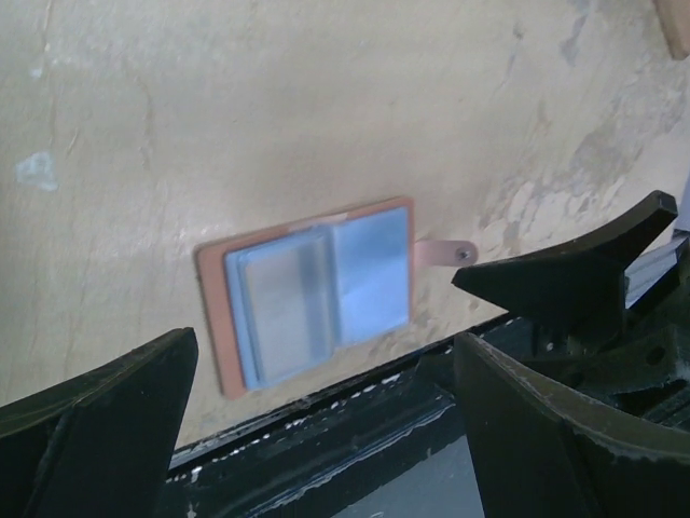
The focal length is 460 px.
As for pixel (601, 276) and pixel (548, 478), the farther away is pixel (601, 276).
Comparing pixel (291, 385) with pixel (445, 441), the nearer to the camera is pixel (291, 385).
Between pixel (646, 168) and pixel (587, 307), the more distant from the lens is pixel (646, 168).
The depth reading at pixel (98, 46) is 20.7 cm.
